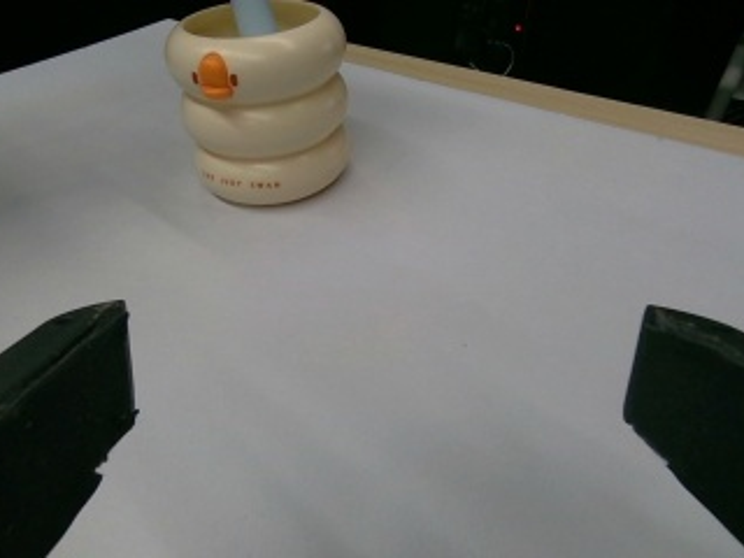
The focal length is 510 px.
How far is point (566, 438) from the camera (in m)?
0.185
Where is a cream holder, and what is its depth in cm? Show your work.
Pixel: (263, 105)
Opposite edges: (181, 106), (346, 99)
Apparent size = sqrt((346 - 181)**2 + (106 - 99)**2) = 165 px
True size ~ 9.6 cm
Distance from the camera = focal length * true size / apparent size = 510 * 9.6 / 165 = 29.7 cm
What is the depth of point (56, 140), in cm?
42.0
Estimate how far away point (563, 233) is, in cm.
27.4
